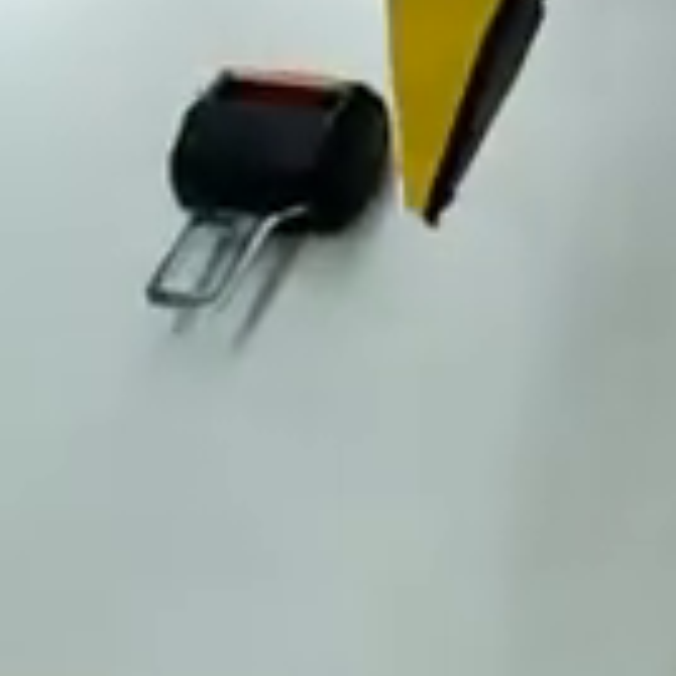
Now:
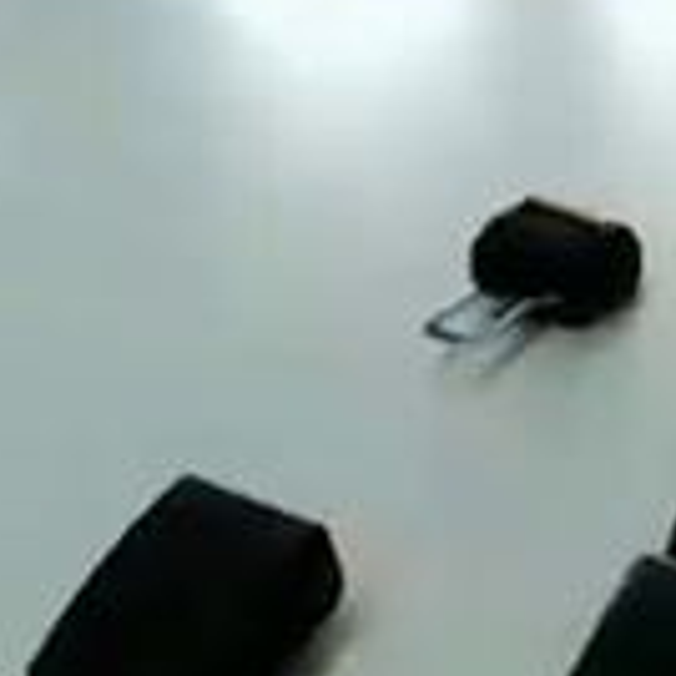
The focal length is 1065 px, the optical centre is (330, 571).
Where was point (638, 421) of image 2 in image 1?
[624, 457]
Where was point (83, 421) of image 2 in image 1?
out of view
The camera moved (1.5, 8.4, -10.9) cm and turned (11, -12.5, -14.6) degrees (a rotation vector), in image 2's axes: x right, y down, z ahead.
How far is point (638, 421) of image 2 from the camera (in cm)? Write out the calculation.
Match in image 1: (624, 457)
Lens distortion: too large to triangulate
Depth by eye ≈ 30.9 cm
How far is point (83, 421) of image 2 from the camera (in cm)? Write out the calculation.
Match in image 1: out of view, so can't triangulate
Depth by eye ≈ 34.4 cm
